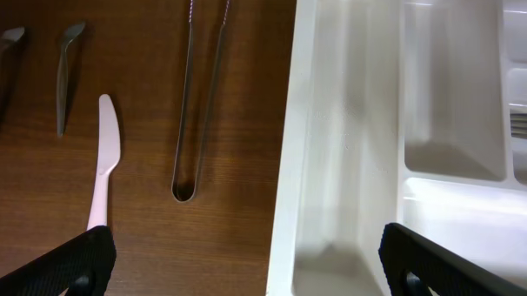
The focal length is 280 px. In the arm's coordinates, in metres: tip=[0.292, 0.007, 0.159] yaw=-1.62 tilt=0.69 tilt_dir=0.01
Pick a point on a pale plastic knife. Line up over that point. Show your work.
Pale plastic knife: at (108, 140)
Going straight down, the gripper lands at: (255, 220)
Gap right in the image: about -0.145 m
Gap up in the image: about 0.074 m
Image right, in the arm's axes = (cos(yaw), sin(yaw)) = (cos(-1.62), sin(-1.62)) = (-0.049, -0.999)
Image up, in the arm's axes = (-sin(yaw), cos(yaw)) = (0.999, -0.049)
Move = gap right * image right + gap up * image up = -0.145 * (-0.049, -0.999) + 0.074 * (0.999, -0.049) = (0.081, 0.141) m
Target = tip + move = (0.292, 0.007) + (0.081, 0.141) = (0.373, 0.148) m
Distance to move = sqrt(0.081^2 + 0.141^2) = 0.163 m
Lined up already (within 0.02 m)? 0.163 >= 0.02, so no
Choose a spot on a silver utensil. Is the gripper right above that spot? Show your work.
Silver utensil: at (11, 35)
Going straight down, the gripper lands at: (255, 220)
Gap right in the image: about -0.266 m
Gap up in the image: about 0.191 m
Image right, in the arm's axes = (cos(yaw), sin(yaw)) = (cos(-1.62), sin(-1.62)) = (-0.049, -0.999)
Image up, in the arm's axes = (-sin(yaw), cos(yaw)) = (0.999, -0.049)
Move = gap right * image right + gap up * image up = -0.266 * (-0.049, -0.999) + 0.191 * (0.999, -0.049) = (0.204, 0.256) m
Target = tip + move = (0.292, 0.007) + (0.204, 0.256) = (0.496, 0.263) m
Distance to move = sqrt(0.204^2 + 0.256^2) = 0.327 m
Lined up (within 0.02 m)? 0.327 >= 0.02, so no
